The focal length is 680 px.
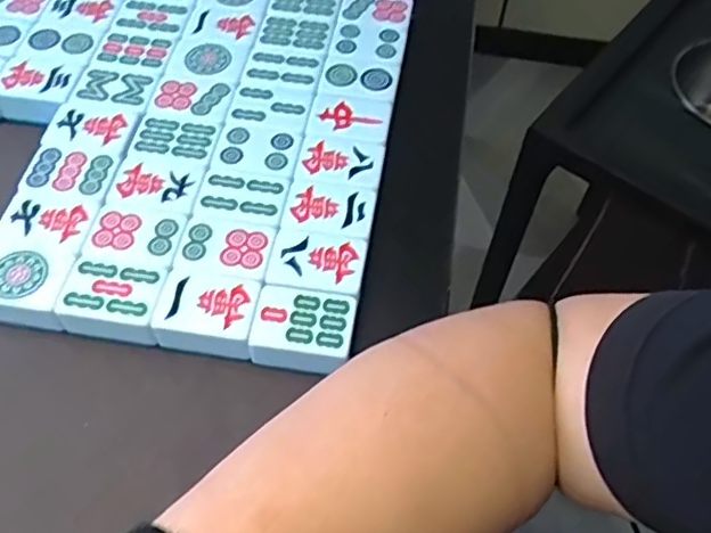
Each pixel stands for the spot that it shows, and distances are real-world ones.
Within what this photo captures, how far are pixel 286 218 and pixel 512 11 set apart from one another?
1.61m

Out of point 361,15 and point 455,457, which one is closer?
point 455,457

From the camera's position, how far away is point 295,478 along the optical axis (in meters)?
0.24

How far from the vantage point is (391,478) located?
24.5cm

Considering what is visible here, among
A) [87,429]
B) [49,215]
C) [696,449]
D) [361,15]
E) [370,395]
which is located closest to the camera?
[696,449]

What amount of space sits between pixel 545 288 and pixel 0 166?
885 mm

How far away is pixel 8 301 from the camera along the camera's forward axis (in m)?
0.36

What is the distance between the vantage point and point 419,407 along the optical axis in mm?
263

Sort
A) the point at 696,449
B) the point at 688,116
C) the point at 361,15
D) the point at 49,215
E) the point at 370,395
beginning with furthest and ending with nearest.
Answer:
1. the point at 688,116
2. the point at 361,15
3. the point at 49,215
4. the point at 370,395
5. the point at 696,449

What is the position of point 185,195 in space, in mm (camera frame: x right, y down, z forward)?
(-100, -42, 400)

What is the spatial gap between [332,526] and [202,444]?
13.6cm

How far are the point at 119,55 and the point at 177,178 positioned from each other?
0.12 metres

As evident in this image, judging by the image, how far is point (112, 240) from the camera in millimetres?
382

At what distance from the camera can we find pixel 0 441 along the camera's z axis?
351mm

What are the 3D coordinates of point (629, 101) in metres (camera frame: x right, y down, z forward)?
(0.297, -0.179, 0.741)

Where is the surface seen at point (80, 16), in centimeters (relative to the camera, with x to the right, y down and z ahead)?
(-19.6, -17.8, 48.5)

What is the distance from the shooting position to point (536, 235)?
53.65 inches

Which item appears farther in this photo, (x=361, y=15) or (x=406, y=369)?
(x=361, y=15)

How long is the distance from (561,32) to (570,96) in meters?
1.07

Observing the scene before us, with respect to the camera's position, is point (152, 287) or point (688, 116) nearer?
point (152, 287)

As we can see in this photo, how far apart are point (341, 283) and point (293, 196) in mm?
67

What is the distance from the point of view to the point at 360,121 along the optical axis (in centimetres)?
43.6

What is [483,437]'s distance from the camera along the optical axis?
262mm
